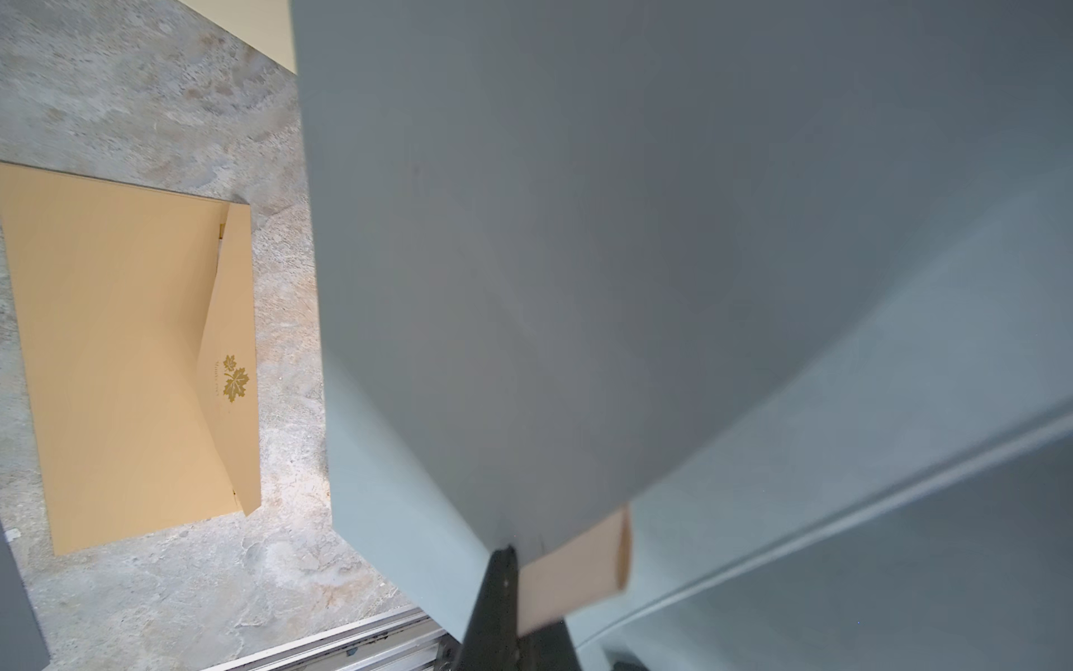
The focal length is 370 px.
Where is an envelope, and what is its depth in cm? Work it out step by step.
Position in the image: (128, 261)
Endpoints: (123, 184), (137, 534)
Apparent size = √((137 − 123)² + (534 − 184)²) = 350 px
Actual size ≈ 21.8 cm
Distance = focal length × actual size ÷ apparent size = 370 × 21.8 ÷ 350 = 23.0 cm
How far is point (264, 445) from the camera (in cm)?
30.1
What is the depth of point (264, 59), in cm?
25.0
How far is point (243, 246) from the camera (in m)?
0.263
